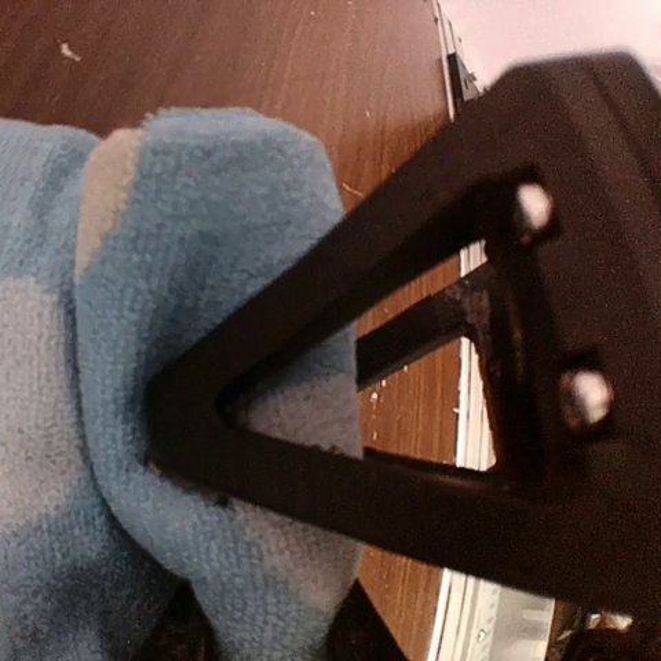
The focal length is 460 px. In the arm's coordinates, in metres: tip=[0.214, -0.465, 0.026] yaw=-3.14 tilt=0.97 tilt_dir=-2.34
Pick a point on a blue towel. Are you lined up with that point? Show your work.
Blue towel: at (83, 258)
Spot straight below the gripper: (208, 565)
Error right in the picture ≈ -0.045 m
Error up in the picture ≈ 0.062 m
Picture right, in the arm's axes = (cos(yaw), sin(yaw)) = (cos(-3.14), sin(-3.14)) = (-1.000, -0.002)
Picture up, in the arm's axes = (-sin(yaw), cos(yaw)) = (0.002, -1.000)
Move = error right × picture right + error up × picture up = -0.045 × (-1.000, -0.002) + 0.062 × (0.002, -1.000) = (0.045, -0.062) m
Target = tip + move = (0.214, -0.465) + (0.045, -0.062) = (0.259, -0.527) m
Length of the move = √(0.045² + (-0.062)²) = 0.077 m
Lined up (within 0.02 m)? 0.077 ≥ 0.02, so no
